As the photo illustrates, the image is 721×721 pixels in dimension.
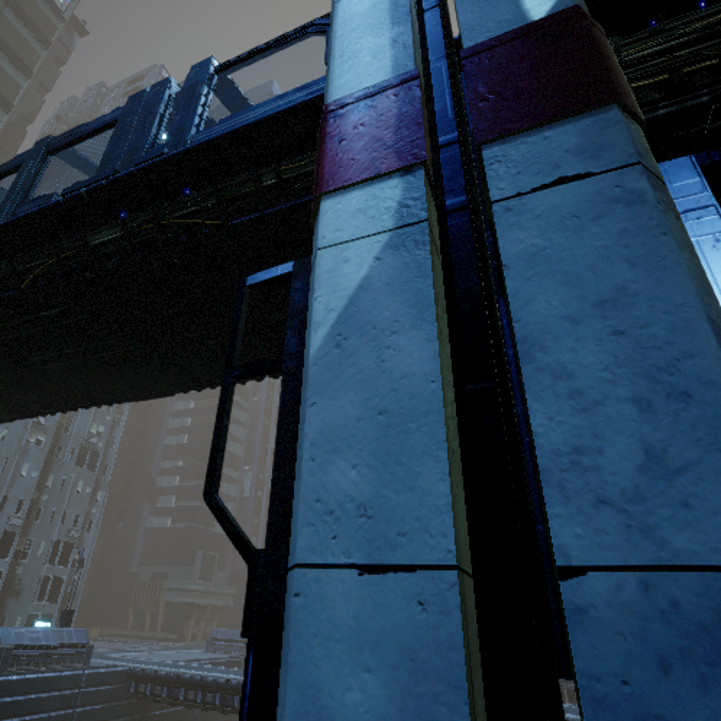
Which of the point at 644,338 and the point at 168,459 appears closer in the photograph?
the point at 644,338

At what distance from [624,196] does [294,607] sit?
2.65m

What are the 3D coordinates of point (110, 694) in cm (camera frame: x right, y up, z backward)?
(-1599, -2131, -2797)

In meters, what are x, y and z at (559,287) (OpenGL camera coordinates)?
(0.99, 0.37, -2.44)

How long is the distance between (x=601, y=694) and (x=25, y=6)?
73.5m

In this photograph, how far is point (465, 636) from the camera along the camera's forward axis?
1907mm

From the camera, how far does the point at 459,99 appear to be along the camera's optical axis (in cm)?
332

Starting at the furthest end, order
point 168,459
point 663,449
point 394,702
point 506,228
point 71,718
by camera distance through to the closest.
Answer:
point 168,459
point 71,718
point 506,228
point 663,449
point 394,702

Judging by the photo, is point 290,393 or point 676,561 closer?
point 676,561

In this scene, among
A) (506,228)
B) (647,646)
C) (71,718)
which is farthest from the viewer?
(71,718)

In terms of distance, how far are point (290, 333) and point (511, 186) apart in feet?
5.58

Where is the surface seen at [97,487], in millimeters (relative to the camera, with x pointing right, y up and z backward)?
(-28101, -13531, -46820)

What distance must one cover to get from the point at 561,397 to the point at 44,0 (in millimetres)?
75534

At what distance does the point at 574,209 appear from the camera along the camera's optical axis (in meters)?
2.64

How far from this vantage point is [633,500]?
1902 millimetres

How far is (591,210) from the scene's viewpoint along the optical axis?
260 cm

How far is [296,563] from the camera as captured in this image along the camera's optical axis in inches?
86.6

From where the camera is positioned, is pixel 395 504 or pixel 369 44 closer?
pixel 395 504

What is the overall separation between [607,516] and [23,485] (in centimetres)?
4841

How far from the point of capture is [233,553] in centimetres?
6571

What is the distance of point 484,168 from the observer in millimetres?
3266

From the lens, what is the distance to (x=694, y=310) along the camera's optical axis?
218 centimetres

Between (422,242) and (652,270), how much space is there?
119 cm
